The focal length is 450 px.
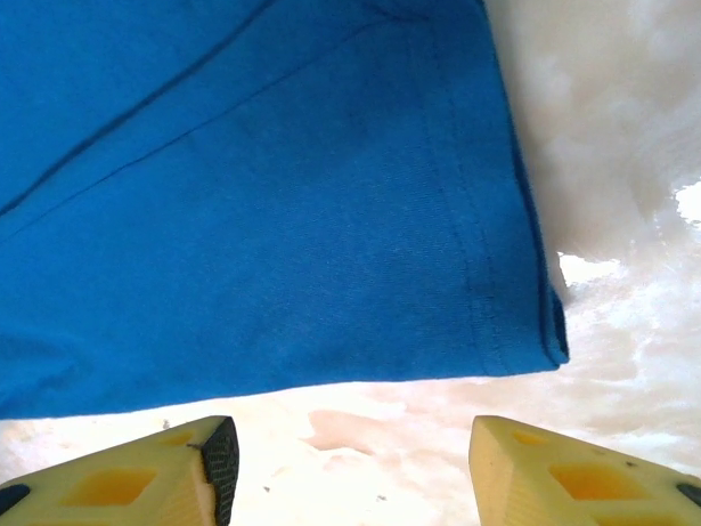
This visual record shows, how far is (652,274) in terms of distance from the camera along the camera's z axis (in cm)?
11.1

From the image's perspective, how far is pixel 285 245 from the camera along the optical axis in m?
0.148

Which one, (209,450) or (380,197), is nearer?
(209,450)

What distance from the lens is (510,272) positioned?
12.2 cm

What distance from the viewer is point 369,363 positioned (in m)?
0.158

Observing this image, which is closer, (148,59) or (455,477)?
(148,59)

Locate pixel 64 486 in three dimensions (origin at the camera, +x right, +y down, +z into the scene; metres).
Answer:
(-0.042, 0.032, 0.064)

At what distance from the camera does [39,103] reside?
16.1 cm

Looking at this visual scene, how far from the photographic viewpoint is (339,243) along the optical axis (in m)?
0.139

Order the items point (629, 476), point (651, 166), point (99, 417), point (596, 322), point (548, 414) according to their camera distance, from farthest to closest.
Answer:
point (99, 417)
point (548, 414)
point (596, 322)
point (651, 166)
point (629, 476)

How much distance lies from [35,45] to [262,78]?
87mm

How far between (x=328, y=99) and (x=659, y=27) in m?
0.073

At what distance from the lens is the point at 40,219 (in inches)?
7.68

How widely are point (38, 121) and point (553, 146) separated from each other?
0.580 feet

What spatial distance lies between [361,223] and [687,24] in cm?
8.4

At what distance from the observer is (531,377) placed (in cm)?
13.9

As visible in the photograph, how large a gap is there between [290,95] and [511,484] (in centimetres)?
10.5

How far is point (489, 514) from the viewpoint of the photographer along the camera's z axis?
82 millimetres

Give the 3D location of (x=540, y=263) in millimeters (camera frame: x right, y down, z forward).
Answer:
(50, 0, 118)

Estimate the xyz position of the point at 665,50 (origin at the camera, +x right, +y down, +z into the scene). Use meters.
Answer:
(0.063, -0.042, 0.089)

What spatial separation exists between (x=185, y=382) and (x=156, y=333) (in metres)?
0.028

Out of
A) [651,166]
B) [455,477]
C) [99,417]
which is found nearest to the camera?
[651,166]

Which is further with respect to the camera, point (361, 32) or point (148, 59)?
point (148, 59)
